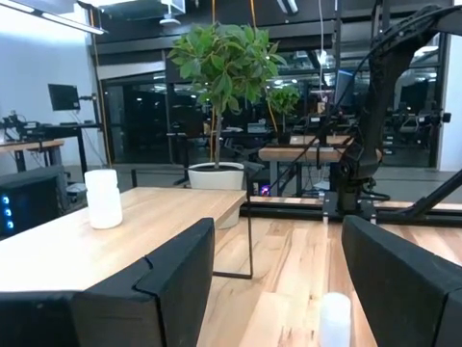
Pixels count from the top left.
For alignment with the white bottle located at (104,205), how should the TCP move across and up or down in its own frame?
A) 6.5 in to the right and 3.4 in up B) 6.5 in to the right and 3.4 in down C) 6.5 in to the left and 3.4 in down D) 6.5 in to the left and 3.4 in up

C

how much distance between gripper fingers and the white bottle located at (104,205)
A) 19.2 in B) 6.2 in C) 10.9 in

C

